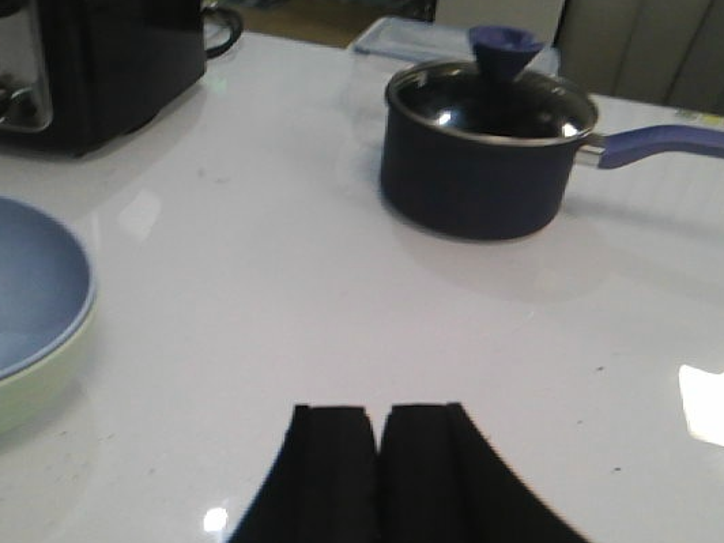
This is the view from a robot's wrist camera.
| depth excess of the surface at (672, 93) over the surface at (168, 272) (mm) | 1000 |
| farther target (the surface at (379, 260), the green bowl seen at (10, 392)) | surface at (379, 260) |
| sensor-to-surface at (422, 365) distance (mm) | 417 |
| the surface at (138, 286)-to-surface at (410, 34) depth gap (mm) | 262 |
| the green bowl seen at (10, 392)–the surface at (422, 365) distance (mm) | 226 |
| distance the surface at (410, 34) to the surface at (168, 272) (mm) | 399 |
| depth reading for the surface at (357, 286) (mm) | 478 |
